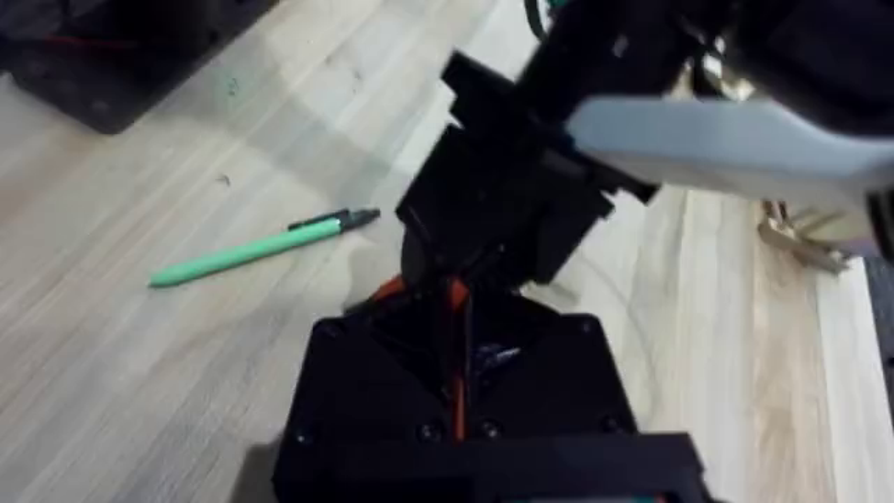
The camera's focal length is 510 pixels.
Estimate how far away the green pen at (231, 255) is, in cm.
31.6
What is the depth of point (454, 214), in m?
0.218
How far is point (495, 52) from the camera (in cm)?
51.9
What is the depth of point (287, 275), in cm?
32.2
